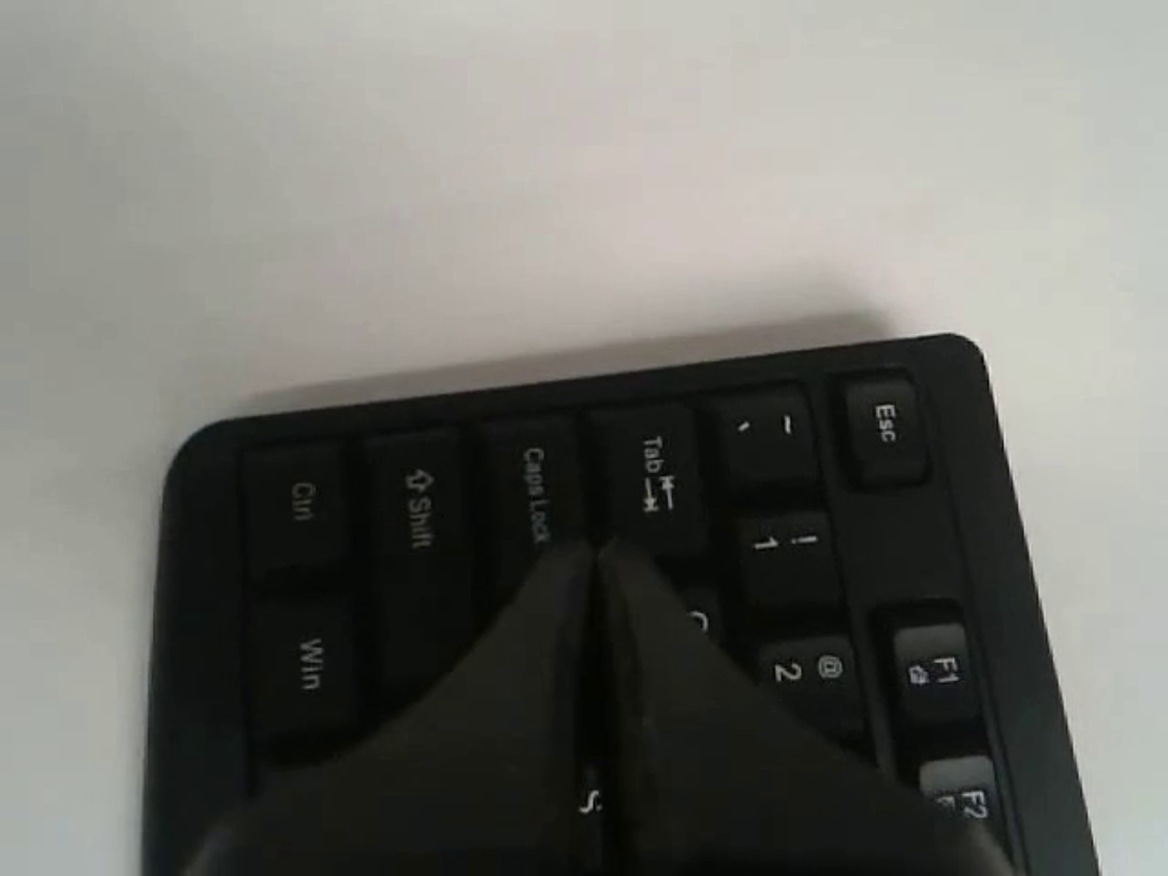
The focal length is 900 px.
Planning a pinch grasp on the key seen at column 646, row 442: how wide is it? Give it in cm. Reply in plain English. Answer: The breadth of the key seen at column 646, row 442 is about 1.5 cm.
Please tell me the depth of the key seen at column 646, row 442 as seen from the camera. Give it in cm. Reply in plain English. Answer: Relative to the camera, the key seen at column 646, row 442 sits at a depth of 14.5 cm.
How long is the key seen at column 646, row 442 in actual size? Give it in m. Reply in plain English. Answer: The estimated length of the key seen at column 646, row 442 is 0.024 m.
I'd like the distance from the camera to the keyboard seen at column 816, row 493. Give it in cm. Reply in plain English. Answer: The z-distance from the camera to the keyboard seen at column 816, row 493 is 14.3 cm.
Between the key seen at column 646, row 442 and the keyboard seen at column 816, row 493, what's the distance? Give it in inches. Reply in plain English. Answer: The estimated distance from the keyboard seen at column 816, row 493 to the key seen at column 646, row 442 is 1.1 in.
